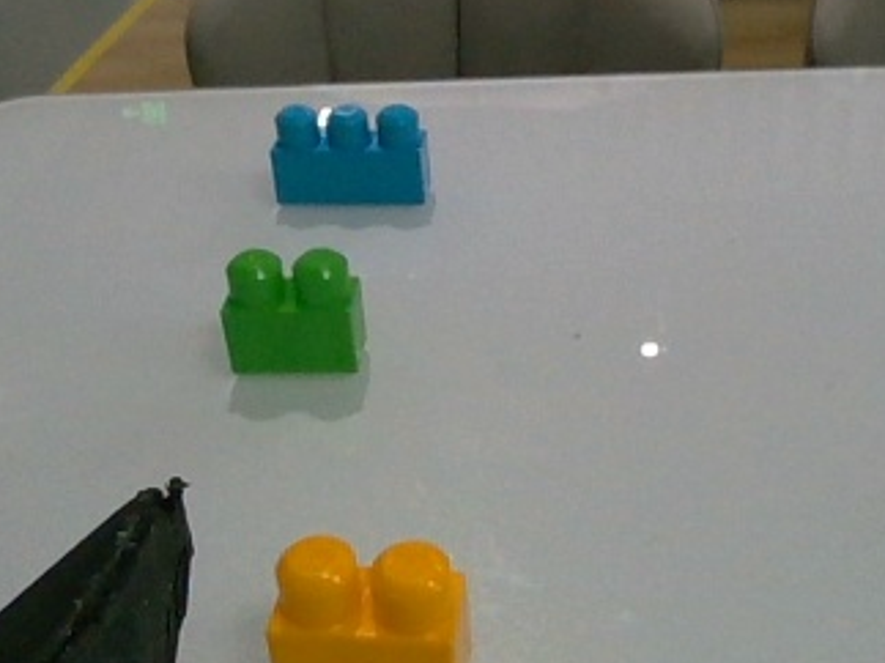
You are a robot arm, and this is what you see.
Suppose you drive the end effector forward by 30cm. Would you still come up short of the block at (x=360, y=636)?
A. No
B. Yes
A
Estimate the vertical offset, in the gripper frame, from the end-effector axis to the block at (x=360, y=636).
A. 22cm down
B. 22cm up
A
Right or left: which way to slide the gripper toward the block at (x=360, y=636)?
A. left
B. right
A
